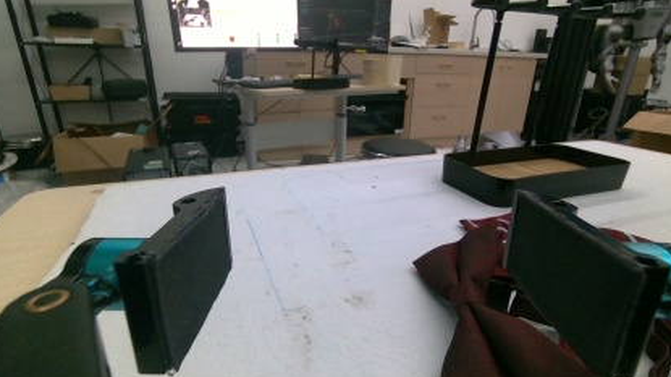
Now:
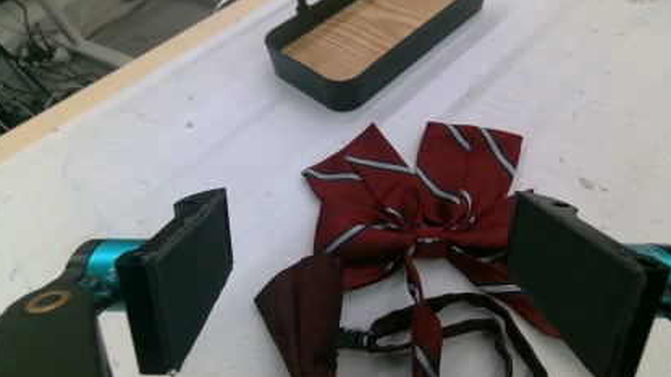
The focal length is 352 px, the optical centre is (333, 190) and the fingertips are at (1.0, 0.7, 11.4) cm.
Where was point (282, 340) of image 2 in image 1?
[440, 273]
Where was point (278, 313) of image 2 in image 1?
[439, 261]
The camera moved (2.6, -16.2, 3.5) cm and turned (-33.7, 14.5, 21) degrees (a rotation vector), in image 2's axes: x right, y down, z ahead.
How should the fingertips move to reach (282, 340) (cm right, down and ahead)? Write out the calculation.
Same point in image 1: (440, 273)
Lens distortion: small
With the camera's turn undone = (440, 273) rotated by (33.7, -14.5, -21) degrees = (334, 34)
Disparity in y = 34 - 340 = -306 px
Pixels from centre = 34 - 190 = -156 px
Depth = (focal length × move down - pixels from centre × move ahead) / disparity = (352 × (-16.2) - (-156) × 3.5) / (-306) = (-5702.4 - (-546)) / (-306) = -5156.4 / (-306) = 16.9 cm
Right of the camera = (x - centre x) × depth / focal length = (282 - 333) × 16.9 / 352 = -2.4 cm
Down from the camera = (y - centre y) × depth / focal length = (340 - 190) × 16.9 / 352 = 7.2 cm
From the fingertips = (right, down, depth) - fingertips = (-2.4, 7.2, 16.9) - (1.0, 0.7, 11.4) = (-3.4, 6.5, 5.5) cm
Would closing now pinch that exact spot? no
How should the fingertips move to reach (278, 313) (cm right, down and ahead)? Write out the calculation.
Same point in image 1: (439, 261)
Lens distortion: small
With the camera's turn undone = (439, 261) rotated by (33.7, -14.5, -21) degrees = (330, 22)
Disparity in y = 22 - 313 = -291 px
Pixels from centre = 22 - 190 = -168 px
Depth = (focal length × move down - pixels from centre × move ahead) / disparity = (352 × (-16.2) - (-168) × 3.5) / (-291) = (-5702.4 - (-588)) / (-291) = -5114.4 / (-291) = 17.6 cm
Right of the camera = (x - centre x) × depth / focal length = (278 - 333) × 17.6 / 352 = -2.8 cm
Down from the camera = (y - centre y) × depth / focal length = (313 - 190) × 17.6 / 352 = 6.2 cm
From the fingertips = (right, down, depth) - fingertips = (-2.8, 6.2, 17.6) - (1.0, 0.7, 11.4) = (-3.8, 5.5, 6.2) cm
Would closing now pinch that exact spot? no
